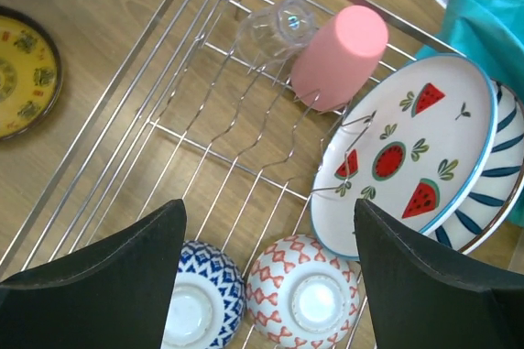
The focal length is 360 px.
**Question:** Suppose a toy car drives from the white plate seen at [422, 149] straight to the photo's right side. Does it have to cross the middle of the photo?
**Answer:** No

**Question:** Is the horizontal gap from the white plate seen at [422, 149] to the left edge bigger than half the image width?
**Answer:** Yes

